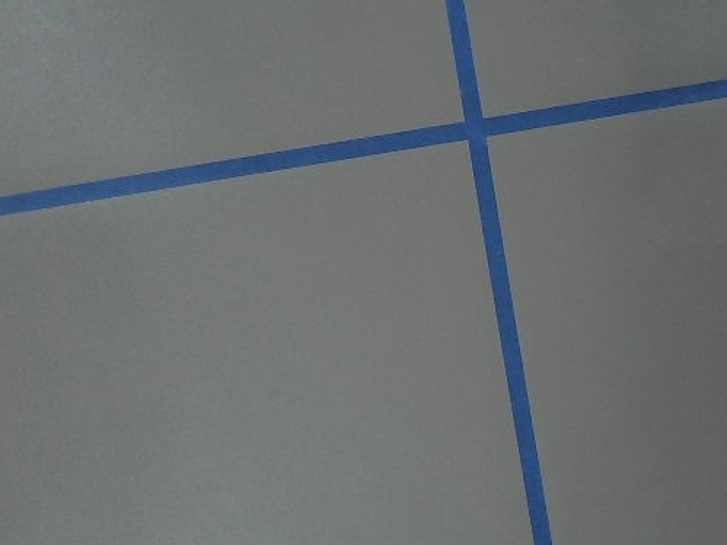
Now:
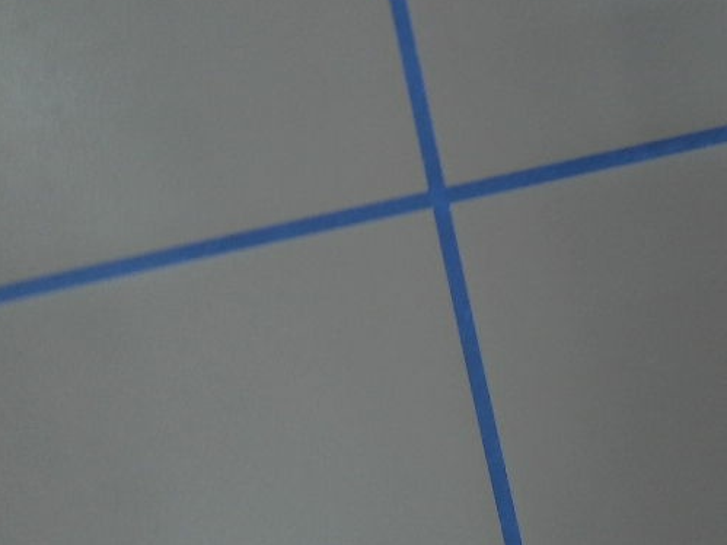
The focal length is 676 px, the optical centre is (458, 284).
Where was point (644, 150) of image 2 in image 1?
[692, 90]
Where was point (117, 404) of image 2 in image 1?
[129, 330]
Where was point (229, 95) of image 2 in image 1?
[257, 8]
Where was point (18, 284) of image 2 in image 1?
[27, 200]
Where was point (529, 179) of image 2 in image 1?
[570, 115]
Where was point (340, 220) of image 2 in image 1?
[370, 148]
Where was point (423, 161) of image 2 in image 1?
[460, 89]
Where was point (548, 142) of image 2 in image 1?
[592, 76]
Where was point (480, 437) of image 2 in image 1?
[505, 381]
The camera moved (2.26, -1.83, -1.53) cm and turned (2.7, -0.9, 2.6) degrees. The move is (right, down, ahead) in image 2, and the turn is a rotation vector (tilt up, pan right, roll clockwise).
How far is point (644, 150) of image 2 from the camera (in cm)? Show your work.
Same point in image 1: (692, 90)
Lens distortion: small
Corrected for the turn = (692, 90) rotated by (-2.7, 0.9, -2.6) degrees = (693, 113)
Parallax in x = 693 - 644 = 49 px
Pixels from centre = 693 - 458 = 235 px
Depth = (focal length * move right - pixels from centre * move ahead) / parallax = (676 * 2.26 - 235 * (-1.53)) / 49 = (1527.76 - (-359.55)) / 49 = 1887.31 / 49 = 38.5 cm
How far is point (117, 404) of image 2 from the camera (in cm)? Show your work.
Same point in image 1: (129, 330)
Lens distortion: small
Corrected for the turn = (129, 330) rotated by (-2.7, 0.9, -2.6) degrees = (144, 376)
Parallax in y = 376 - 404 = -28 px
Pixels from centre = 376 - 284 = 92 px
Depth = (focal length * move down - pixels from centre * move ahead) / parallax = (676 * (-1.83) - 92 * (-1.53)) / (-28) = (-1237.08 - (-140.76)) / (-28) = -1096.32 / (-28) = 39.2 cm
